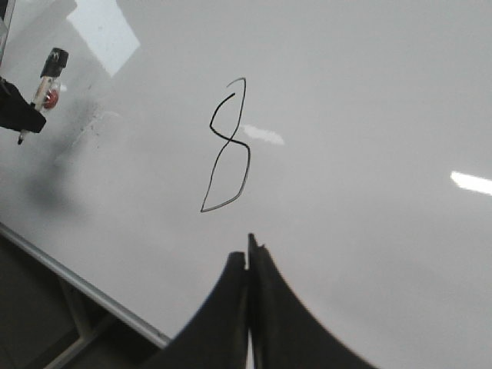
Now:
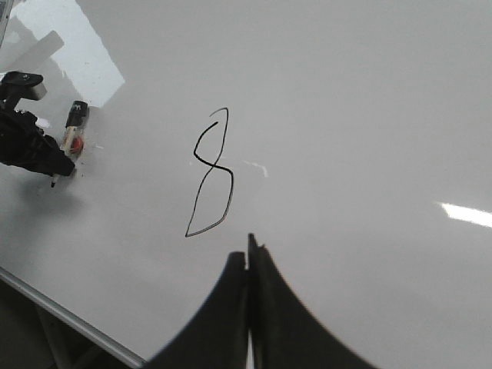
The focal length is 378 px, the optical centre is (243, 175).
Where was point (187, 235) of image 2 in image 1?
[202, 210]
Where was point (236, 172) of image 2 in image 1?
[253, 147]
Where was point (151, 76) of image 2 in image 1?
[166, 42]
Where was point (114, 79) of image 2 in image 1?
[129, 44]
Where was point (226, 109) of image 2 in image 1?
[243, 79]
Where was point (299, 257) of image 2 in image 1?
[316, 238]
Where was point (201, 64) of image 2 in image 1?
[218, 30]
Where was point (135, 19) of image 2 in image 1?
out of view
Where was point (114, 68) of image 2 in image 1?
[128, 32]
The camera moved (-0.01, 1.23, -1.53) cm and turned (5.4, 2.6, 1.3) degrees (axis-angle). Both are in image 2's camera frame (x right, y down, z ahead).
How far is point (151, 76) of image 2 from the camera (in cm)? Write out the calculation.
Match in image 1: (166, 42)
Lens distortion: small
With the camera's turn undone = (166, 42) rotated by (-5.4, -2.6, -1.3) degrees = (148, 82)
Disparity in y = 82 − 76 = 6 px, too small to triangulate
Depth ≈ 54.9 cm
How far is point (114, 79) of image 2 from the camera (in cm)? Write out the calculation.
Match in image 1: (129, 44)
Lens distortion: small
With the camera's turn undone = (129, 44) rotated by (-5.4, -2.6, -1.3) degrees = (111, 84)
Disparity in y = 84 − 79 = 5 px, too small to triangulate
Depth ≈ 58.3 cm
